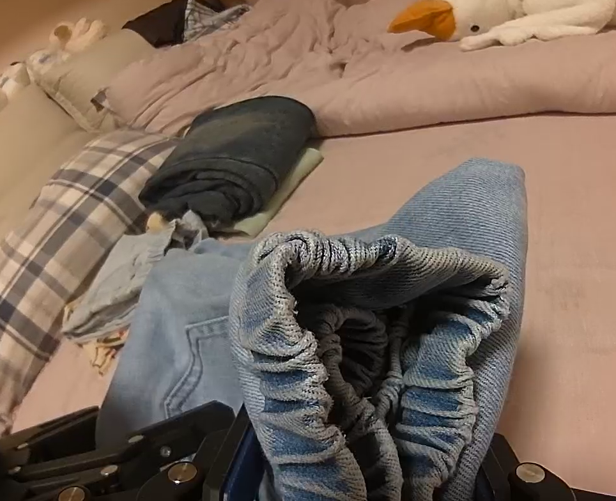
| the surface at (104, 124) to the surface at (130, 464) straight line (centimeters) | 83.1 |
| the surface at (423, 57)-the surface at (104, 124) closer to camera | surface at (423, 57) |
| the surface at (241, 211) depth estimate (centimeters) | 44.6 |
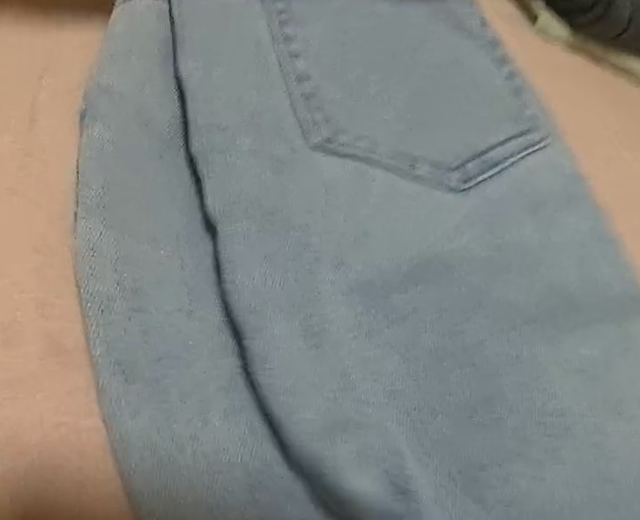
| the surface at (119, 329) to the surface at (281, 86) straight line (centimeters) | 8.1 |
| the surface at (119, 329)-the surface at (524, 66) closer to camera | surface at (119, 329) |
| the surface at (281, 86) depth estimate (centimeters) | 15.3 |
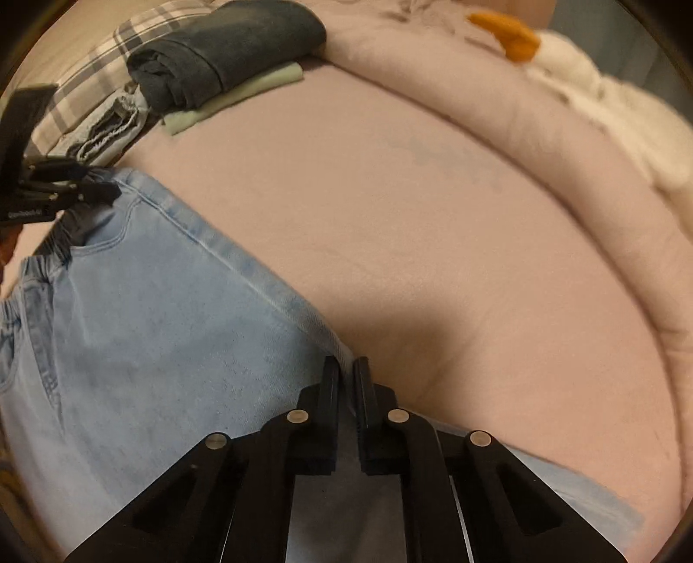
| the surface at (522, 249) to the surface at (490, 350) straight line (centimeters) | 6.8 |
| the surface at (522, 249) depth estimate (centimeters) | 13.1 |
